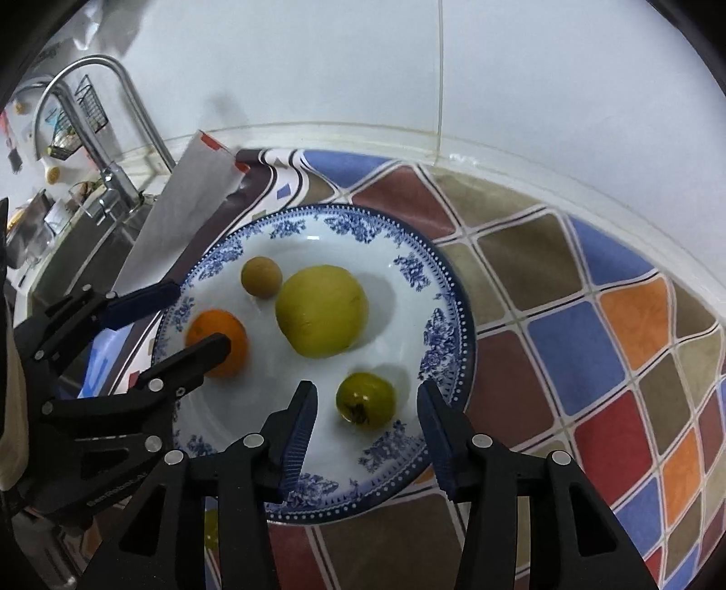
the yellow-green fruit seen at 321,306 breadth:
0.046 m
far object the small round orange-yellow fruit seen at 261,277 vs the yellow-green fruit seen at 321,306:
The small round orange-yellow fruit
